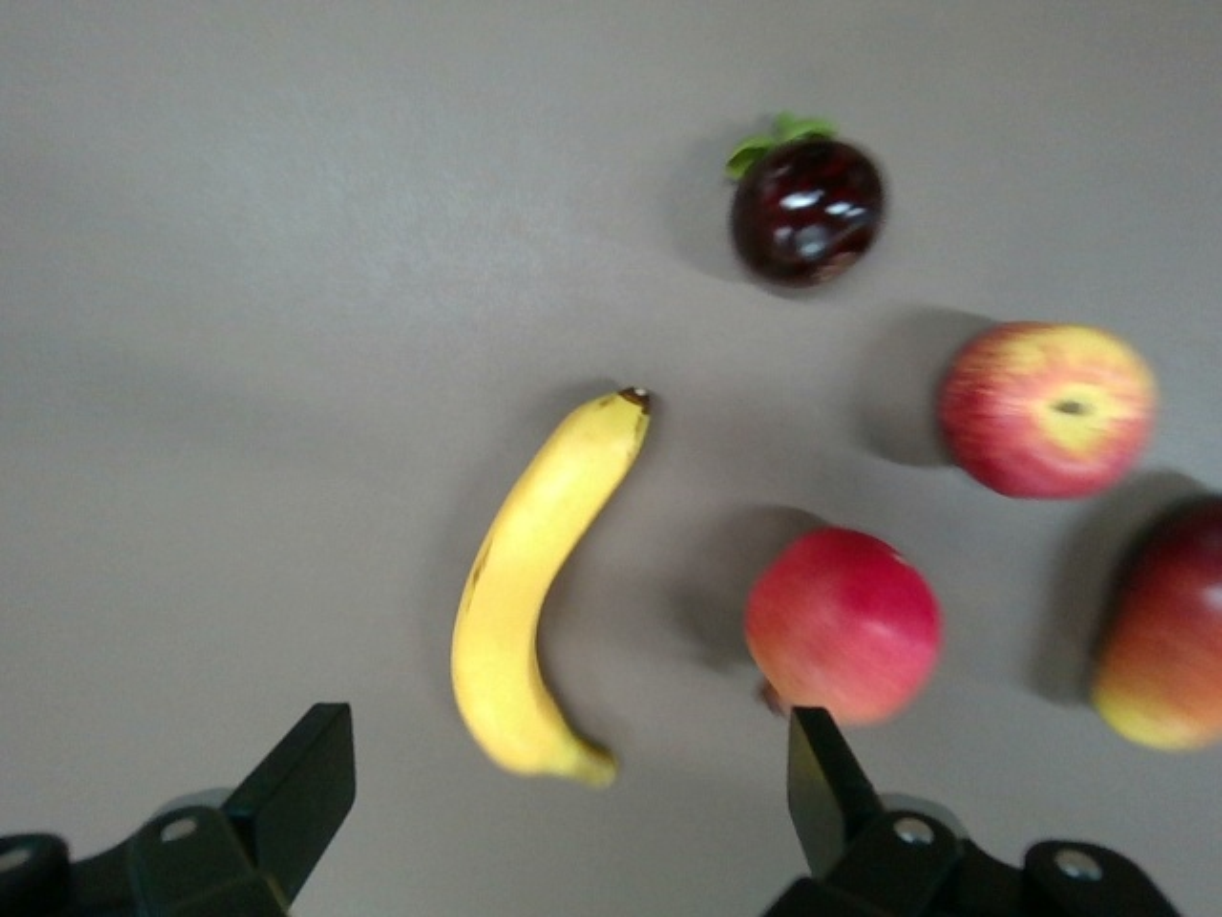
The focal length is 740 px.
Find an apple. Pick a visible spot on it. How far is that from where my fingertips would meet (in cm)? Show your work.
Where the fingertips would meet: pixel (570, 746), depth ≈ 16.4 cm
Apple: pixel (1047, 405), depth ≈ 27.7 cm
Ahead = object depth − fingertip depth = 27.7 − 16.4 = 11.3 cm
Right of the fingertips ≈ 17.2 cm
Down from the fingertips ≈ -8.5 cm
Straight-line distance = √(ahead² + right² + down²) = √(11.3² + 17.2² + (-8.5)²) = 22.3 cm
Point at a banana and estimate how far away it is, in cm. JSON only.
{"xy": [533, 591], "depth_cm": 32.2}
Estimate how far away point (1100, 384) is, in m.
0.274
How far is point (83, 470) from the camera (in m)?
0.347
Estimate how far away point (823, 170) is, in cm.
27.7
